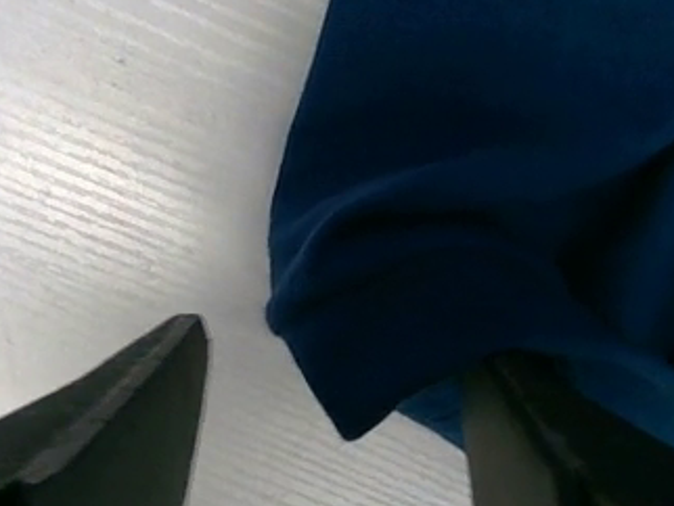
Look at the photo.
Give me the range from the camera to the spot at (132, 82). 6.1 inches.
distance camera the spot at (248, 492) 7.6 inches.
Range to the spot at (474, 122)? 5.6 inches.
does the spot at (229, 122) sit further than 4 inches away from the lens
(yes/no) Yes.
Is the spot at (448, 157) more distant from the camera than 8 inches? (yes/no) No.
Calculate the distance from the spot at (448, 157) to the spot at (229, 122). 1.8 inches.
